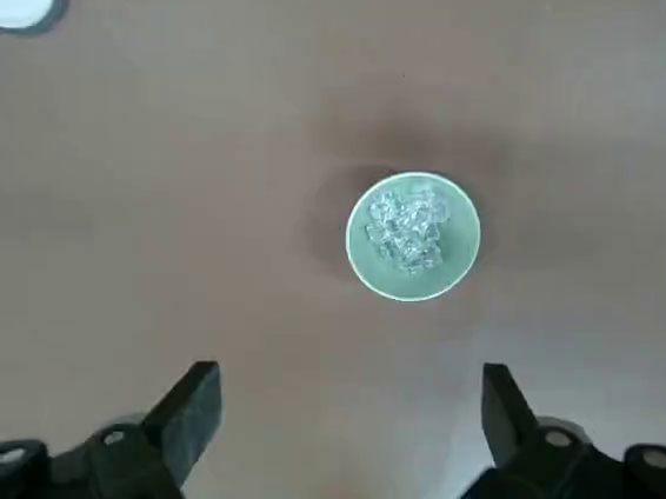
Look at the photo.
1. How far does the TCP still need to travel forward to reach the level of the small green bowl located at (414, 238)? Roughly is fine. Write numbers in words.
twenty-eight centimetres
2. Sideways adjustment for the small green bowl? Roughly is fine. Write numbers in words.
four centimetres to the right
